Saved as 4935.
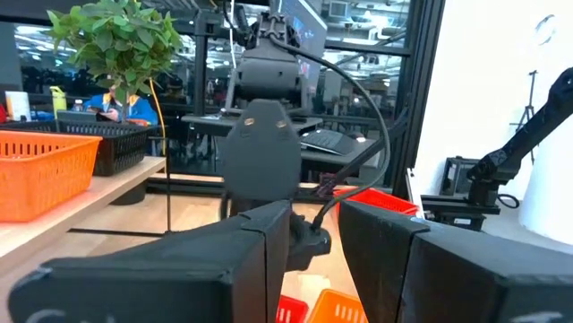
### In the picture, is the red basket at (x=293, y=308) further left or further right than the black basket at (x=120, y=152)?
right

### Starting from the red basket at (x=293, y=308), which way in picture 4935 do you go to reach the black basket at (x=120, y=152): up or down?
up

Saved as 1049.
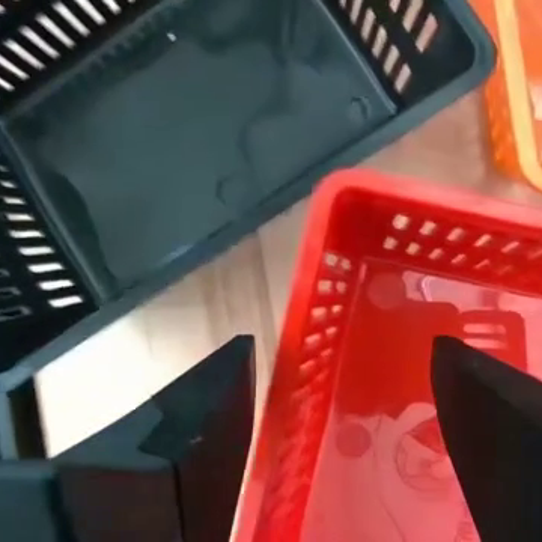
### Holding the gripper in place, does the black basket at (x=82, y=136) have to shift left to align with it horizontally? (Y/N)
N

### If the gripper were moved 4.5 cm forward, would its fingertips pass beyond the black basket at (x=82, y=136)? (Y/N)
N

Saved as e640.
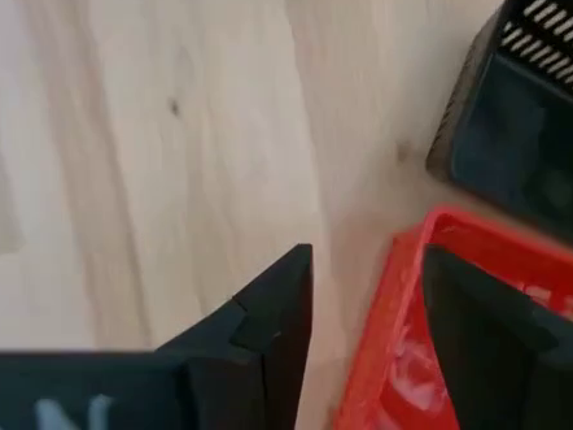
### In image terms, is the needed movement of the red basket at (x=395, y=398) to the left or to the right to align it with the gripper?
left

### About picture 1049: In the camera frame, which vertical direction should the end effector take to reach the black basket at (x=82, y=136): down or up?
up

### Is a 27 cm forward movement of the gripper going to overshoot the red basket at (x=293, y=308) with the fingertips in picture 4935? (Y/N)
Y

